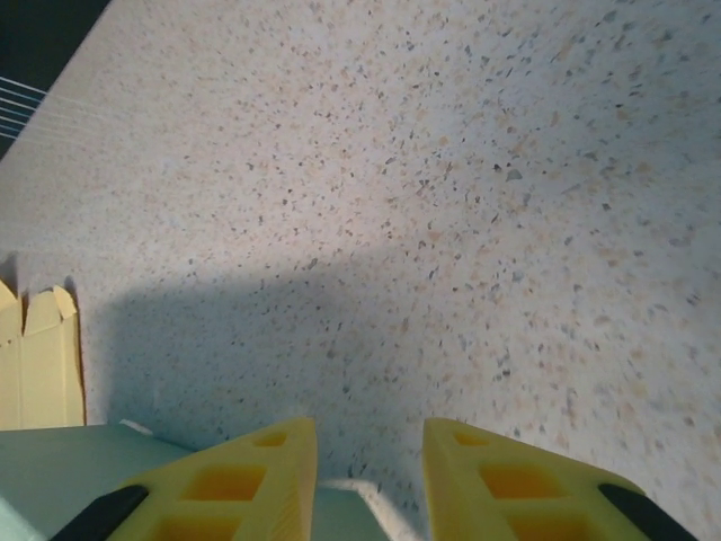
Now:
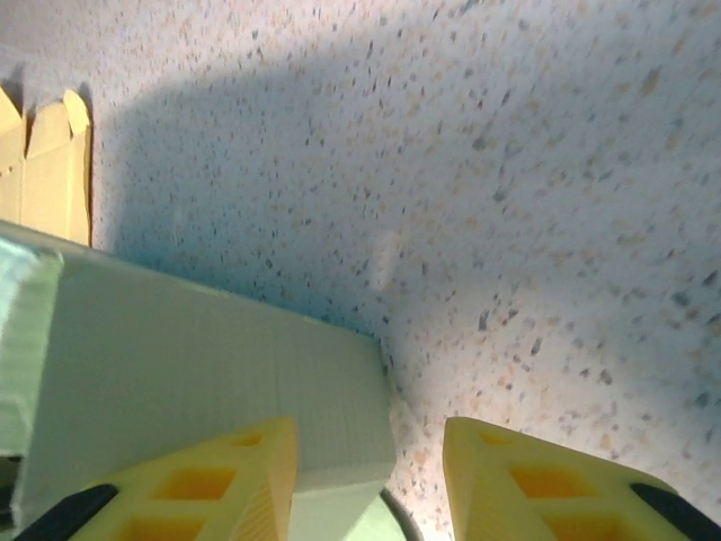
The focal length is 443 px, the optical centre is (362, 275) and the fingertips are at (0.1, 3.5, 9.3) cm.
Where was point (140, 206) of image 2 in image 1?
[122, 381]
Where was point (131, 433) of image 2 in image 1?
out of view
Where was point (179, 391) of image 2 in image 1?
out of view
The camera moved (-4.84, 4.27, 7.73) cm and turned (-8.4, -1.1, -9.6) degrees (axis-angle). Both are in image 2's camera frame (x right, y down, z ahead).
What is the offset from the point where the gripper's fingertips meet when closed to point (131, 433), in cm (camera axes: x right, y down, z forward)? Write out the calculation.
In image 1: out of view, so can't triangulate
Depth ≈ 7.8 cm
Right of the camera = (x − centre x) × depth ÷ focal length = (131 − 362) × 7.8 ÷ 443 = -4.1 cm
Down from the camera = (y − centre y) × depth ÷ focal length = (433 − 275) × 7.8 ÷ 443 = 2.8 cm
From the fingertips = (right, down, depth) − fingertips = (-4.1, 2.8, 7.8) − (0.1, 3.5, 9.3) = (-4.2, -0.7, -1.5) cm
Is that point where the fingertips would close? maybe
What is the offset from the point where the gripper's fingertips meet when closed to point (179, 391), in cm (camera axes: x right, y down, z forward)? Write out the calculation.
In image 1: out of view, so can't triangulate
Depth ≈ 8.8 cm
Right of the camera = (x − centre x) × depth ÷ focal length = (179 − 362) × 8.8 ÷ 443 = -3.6 cm
Down from the camera = (y − centre y) × depth ÷ focal length = (391 − 275) × 8.8 ÷ 443 = 2.3 cm
From the fingertips = (right, down, depth) − fingertips = (-3.6, 2.3, 8.8) − (0.1, 3.5, 9.3) = (-3.7, -1.2, -0.5) cm
Is that point where the fingertips would close? maybe
